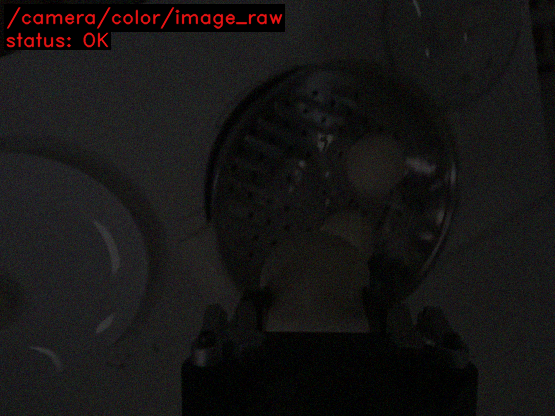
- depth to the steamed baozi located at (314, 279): 229 mm
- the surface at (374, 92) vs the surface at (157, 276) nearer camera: the surface at (374, 92)
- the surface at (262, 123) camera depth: 419 mm
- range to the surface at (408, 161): 480 mm
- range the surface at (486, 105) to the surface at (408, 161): 320 mm
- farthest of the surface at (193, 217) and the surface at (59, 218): the surface at (59, 218)
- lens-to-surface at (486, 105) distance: 672 mm
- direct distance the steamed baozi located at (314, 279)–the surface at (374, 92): 303 mm
